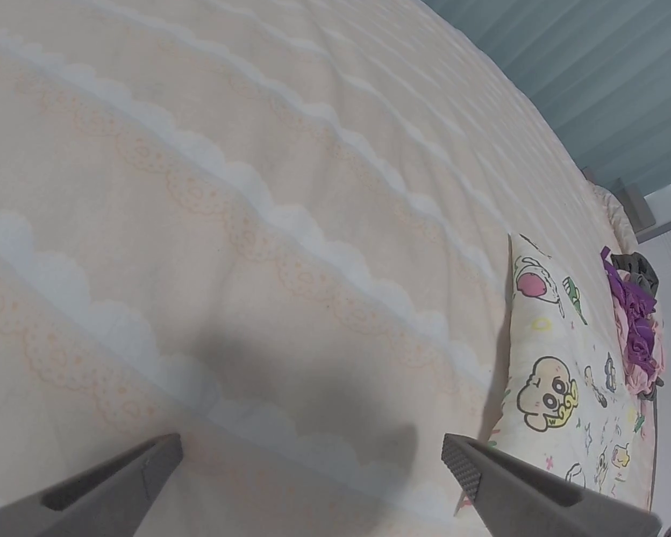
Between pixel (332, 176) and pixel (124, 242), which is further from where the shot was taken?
Pixel (332, 176).
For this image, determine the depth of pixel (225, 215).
0.103 m.
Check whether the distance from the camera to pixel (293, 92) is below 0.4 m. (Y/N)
Y.
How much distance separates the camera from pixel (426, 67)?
0.325 m.
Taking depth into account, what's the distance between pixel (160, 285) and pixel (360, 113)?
0.170 m.
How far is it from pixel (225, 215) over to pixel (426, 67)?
0.370 m.
